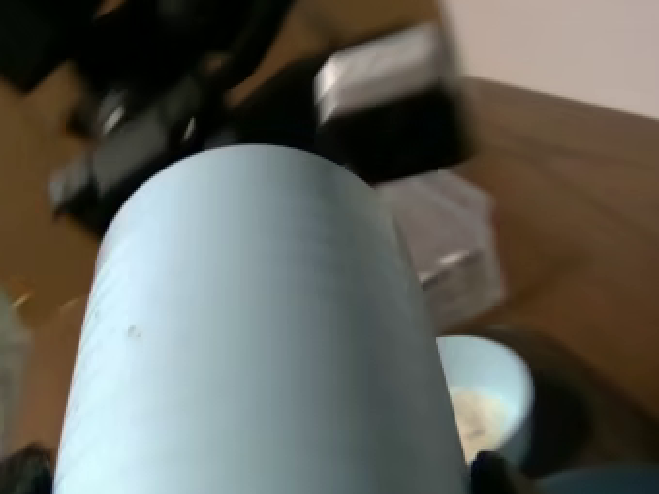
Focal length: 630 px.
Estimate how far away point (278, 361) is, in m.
0.081
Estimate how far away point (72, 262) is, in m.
1.014
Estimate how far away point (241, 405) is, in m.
0.076
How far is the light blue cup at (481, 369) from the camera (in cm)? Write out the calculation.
Physical span ~ 8.5 cm
Edges: (455, 335), (530, 431)
Span in the image = sqrt((530 - 455)**2 + (431 - 335)**2) = 122 px
Depth = focal length * physical span / span in the image = 630 * 8.5 / 122 = 43.9 cm
